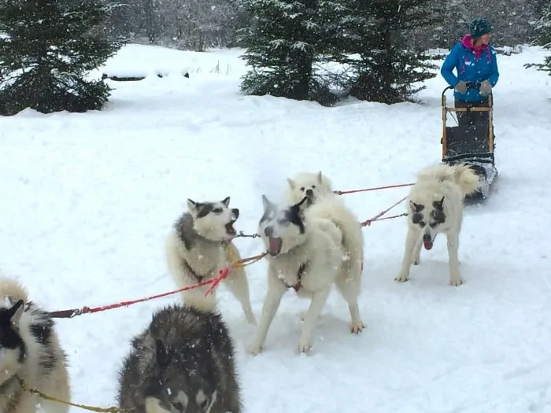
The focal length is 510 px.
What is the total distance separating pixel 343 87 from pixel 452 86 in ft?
23.7

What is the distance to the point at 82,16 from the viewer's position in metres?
11.6

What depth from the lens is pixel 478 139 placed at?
7.52 meters

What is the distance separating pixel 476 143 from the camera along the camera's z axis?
753 cm

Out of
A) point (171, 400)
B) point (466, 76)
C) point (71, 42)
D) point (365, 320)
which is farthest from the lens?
point (71, 42)

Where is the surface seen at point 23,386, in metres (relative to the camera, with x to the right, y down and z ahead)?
(-1.21, 0.87, 2.46)

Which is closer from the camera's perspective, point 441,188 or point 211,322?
point 211,322

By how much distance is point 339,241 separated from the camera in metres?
4.32

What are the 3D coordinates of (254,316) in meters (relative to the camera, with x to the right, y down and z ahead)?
(-0.19, 1.01, 4.71)

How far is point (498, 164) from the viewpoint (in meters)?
9.35

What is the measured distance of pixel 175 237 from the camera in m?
4.41

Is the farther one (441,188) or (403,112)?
(403,112)

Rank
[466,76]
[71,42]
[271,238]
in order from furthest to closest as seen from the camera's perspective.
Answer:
[71,42] → [466,76] → [271,238]

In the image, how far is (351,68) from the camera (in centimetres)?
1452

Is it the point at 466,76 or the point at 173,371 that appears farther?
the point at 466,76

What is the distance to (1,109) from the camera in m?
11.7

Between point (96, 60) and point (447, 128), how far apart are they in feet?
27.0

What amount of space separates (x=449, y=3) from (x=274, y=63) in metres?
15.2

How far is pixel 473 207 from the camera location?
7367mm

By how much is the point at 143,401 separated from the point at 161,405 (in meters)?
0.15

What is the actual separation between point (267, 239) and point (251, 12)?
1034 cm

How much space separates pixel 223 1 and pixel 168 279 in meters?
25.3

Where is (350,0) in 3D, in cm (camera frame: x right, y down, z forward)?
(190, -522, 1296)
